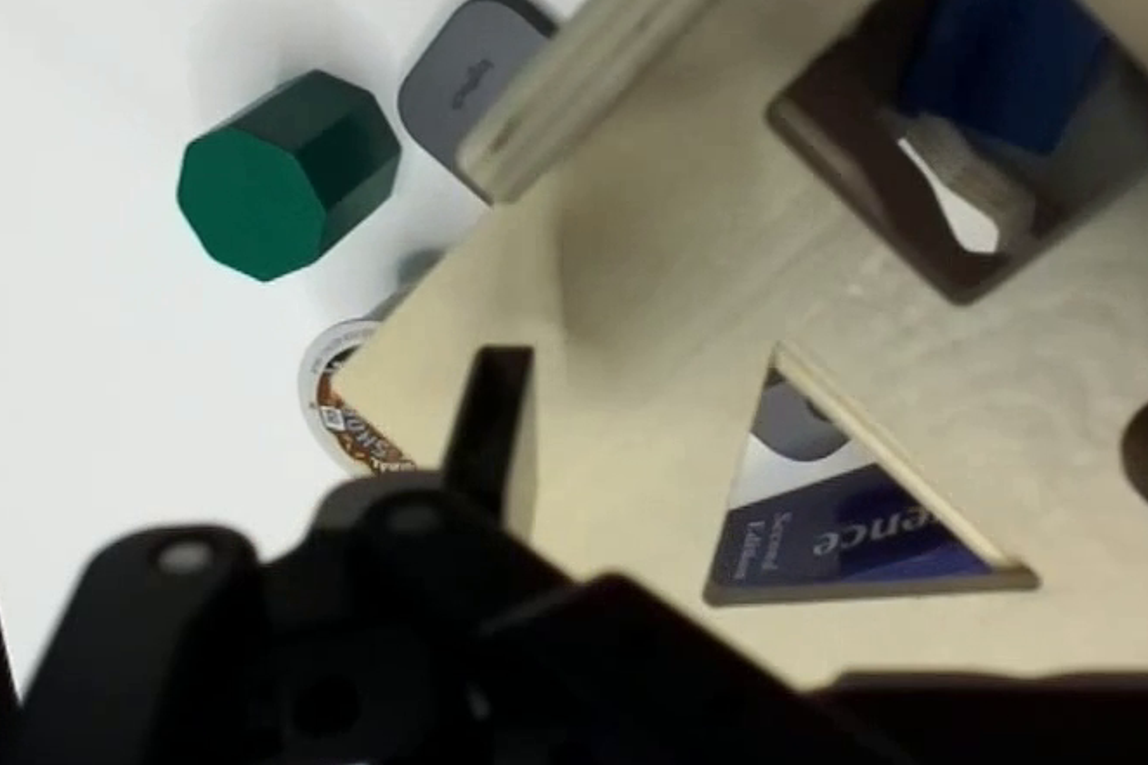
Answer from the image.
What's the green block's width? 3.7 cm
Guess how far the green block is from the lens. 28.8 cm
